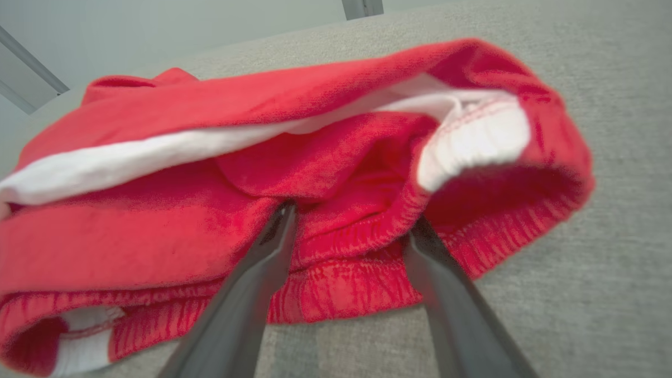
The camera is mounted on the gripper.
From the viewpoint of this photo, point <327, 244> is 10 centimeters away.
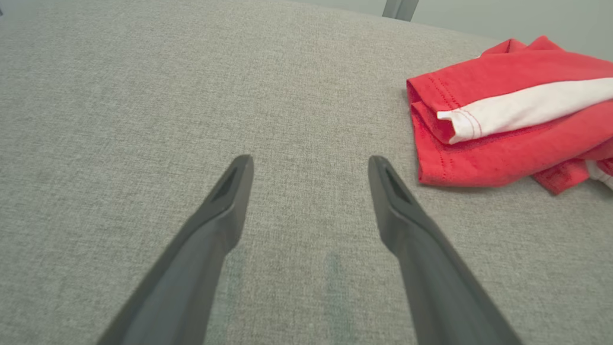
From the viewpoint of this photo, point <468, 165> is 17 centimeters away.
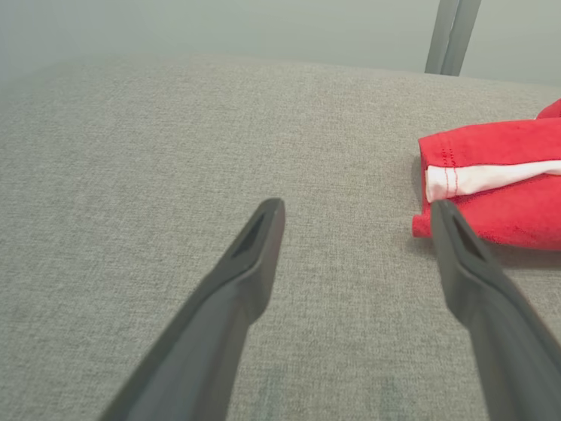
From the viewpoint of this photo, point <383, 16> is 63 centimeters away.
